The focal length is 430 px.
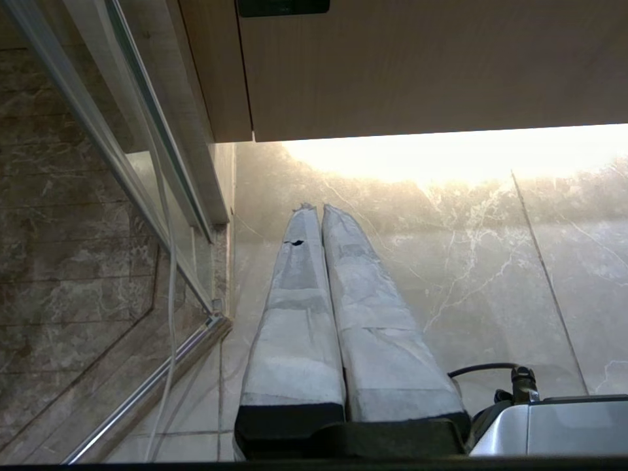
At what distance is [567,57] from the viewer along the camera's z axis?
0.549 meters

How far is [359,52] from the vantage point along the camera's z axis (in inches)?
19.59

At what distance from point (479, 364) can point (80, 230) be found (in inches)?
27.28

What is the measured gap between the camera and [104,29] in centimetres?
27.3

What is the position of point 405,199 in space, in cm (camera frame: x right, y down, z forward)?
(16.9, -6.7, 81.9)

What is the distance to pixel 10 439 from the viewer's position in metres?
0.540

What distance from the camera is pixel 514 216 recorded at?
0.815 m

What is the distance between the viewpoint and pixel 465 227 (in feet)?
2.624

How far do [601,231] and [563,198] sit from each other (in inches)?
3.36

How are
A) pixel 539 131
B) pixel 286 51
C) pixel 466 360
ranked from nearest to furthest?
pixel 286 51 → pixel 466 360 → pixel 539 131

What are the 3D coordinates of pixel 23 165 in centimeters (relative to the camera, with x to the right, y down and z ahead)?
(-54.2, -13.0, 75.1)

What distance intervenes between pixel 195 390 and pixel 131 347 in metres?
0.117

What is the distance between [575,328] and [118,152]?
735 millimetres

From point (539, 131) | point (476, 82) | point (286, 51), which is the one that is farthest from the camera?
point (539, 131)

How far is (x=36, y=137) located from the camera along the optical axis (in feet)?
2.563

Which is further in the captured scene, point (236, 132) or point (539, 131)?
point (539, 131)

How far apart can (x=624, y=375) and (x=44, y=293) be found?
2.999 ft

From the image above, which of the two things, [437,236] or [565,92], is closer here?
[565,92]

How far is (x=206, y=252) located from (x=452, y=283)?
41.9 centimetres

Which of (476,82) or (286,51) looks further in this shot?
(476,82)

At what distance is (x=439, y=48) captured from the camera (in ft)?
1.669

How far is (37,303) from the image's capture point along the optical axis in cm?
63.2

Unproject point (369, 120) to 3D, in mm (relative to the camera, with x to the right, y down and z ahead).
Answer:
(74, -159, 601)
